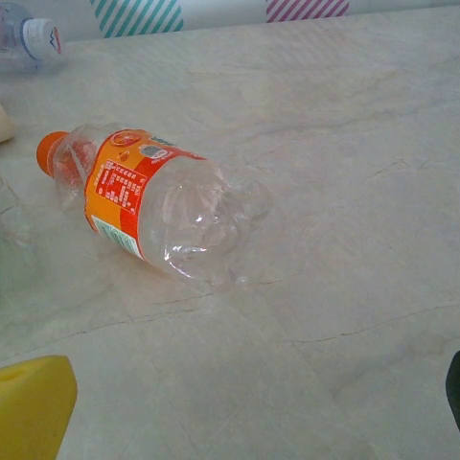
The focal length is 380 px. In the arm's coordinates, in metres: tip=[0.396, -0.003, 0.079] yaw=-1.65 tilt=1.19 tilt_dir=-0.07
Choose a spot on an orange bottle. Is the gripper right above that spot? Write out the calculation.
Orange bottle: pixel (144, 207)
Spot straight below the gripper: (268, 441)
Error right in the picture ≈ -0.048 m
Error up in the picture ≈ 0.077 m
Picture right, in the arm's axes = (cos(yaw), sin(yaw)) = (cos(-1.65), sin(-1.65)) = (-0.079, -0.997)
Picture up, in the arm's axes = (-sin(yaw), cos(yaw)) = (0.997, -0.079)
Move = error right × picture right + error up × picture up = -0.048 × (-0.079, -0.997) + 0.077 × (0.997, -0.079) = (0.081, 0.042) m
Target = tip + move = (0.396, -0.003) + (0.081, 0.042) = (0.477, 0.039) m
Distance to move = √(0.081² + 0.042²) = 0.091 m
Lined up (within 0.02 m)? 0.091 ≥ 0.02, so no
